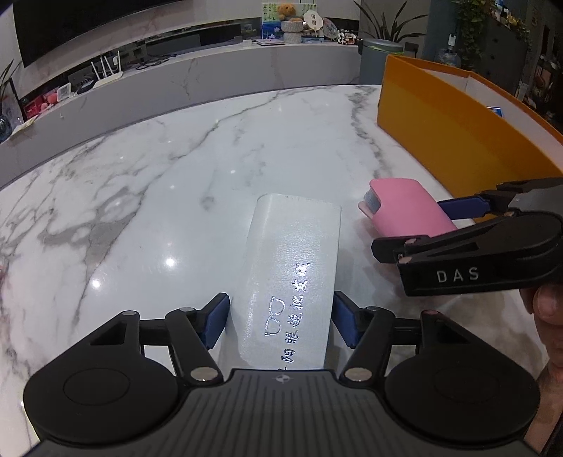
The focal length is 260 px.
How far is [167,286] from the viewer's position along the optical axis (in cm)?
19.4

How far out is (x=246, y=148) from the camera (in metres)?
0.312

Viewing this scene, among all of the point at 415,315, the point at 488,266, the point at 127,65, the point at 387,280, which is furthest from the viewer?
the point at 127,65

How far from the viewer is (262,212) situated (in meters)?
0.154

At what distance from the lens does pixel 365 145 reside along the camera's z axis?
1.048 feet

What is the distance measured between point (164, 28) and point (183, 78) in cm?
42.0

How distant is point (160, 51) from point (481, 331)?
190.2 cm

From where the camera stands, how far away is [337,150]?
309 mm

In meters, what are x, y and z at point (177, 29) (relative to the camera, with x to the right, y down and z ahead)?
(-0.645, -1.274, 1.153)

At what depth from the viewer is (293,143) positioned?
1.049ft

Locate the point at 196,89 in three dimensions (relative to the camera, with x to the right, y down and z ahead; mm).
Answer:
(-498, -852, 1306)

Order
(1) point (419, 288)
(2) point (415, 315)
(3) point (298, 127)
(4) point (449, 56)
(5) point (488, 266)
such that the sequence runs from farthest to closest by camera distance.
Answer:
(4) point (449, 56) > (3) point (298, 127) > (2) point (415, 315) > (1) point (419, 288) > (5) point (488, 266)

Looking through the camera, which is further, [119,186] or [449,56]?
[449,56]

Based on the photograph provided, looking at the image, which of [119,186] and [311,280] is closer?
[311,280]

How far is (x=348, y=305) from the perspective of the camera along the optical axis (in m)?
0.118

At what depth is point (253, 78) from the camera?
137.1 cm

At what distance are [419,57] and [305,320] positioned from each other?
264.1 cm

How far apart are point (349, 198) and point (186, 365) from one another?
222 mm

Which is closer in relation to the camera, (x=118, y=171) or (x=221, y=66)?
(x=118, y=171)

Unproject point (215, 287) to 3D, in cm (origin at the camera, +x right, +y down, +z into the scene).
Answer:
(-5.1, 3.9, 19.4)

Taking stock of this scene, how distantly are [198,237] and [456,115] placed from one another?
0.948 feet

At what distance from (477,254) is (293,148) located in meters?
0.260

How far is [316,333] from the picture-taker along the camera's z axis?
0.119 metres
